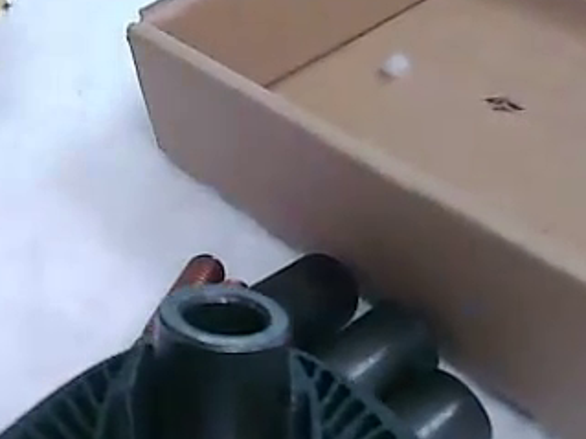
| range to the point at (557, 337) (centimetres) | 14.6 |
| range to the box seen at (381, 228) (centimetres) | 16.9 |
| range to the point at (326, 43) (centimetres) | 25.1 |
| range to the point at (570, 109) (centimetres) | 22.8 |
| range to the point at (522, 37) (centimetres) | 25.5 |
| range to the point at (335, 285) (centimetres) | 17.8 |
